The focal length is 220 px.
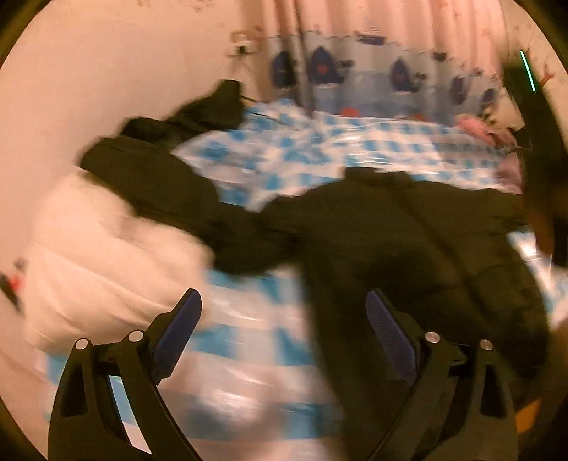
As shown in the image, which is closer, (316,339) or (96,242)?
(96,242)

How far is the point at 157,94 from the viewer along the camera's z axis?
25.55 inches

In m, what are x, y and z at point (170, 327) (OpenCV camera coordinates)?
(-0.046, 0.039, 0.076)

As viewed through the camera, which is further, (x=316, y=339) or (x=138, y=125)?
(x=138, y=125)

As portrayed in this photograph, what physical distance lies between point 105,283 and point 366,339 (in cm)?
28.9

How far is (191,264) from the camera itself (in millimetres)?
235

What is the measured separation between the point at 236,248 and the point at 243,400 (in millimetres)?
229

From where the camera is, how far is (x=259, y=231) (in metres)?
0.41

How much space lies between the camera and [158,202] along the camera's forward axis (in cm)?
24.8

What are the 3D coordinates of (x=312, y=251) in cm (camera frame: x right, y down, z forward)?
(4.9, 3.0, 34.9)

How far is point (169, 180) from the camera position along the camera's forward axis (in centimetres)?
27.9

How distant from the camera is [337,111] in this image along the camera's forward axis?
980 mm

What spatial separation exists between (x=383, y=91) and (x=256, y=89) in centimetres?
68.2

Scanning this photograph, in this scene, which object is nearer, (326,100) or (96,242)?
(96,242)

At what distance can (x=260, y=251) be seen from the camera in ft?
1.17

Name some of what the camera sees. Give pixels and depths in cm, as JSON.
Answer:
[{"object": "white pillow", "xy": [99, 255], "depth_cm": 15.8}, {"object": "blue-and-white checked bedsheet", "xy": [284, 153], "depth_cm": 62.5}]

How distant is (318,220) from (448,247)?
264mm

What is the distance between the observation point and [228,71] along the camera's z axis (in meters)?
0.91
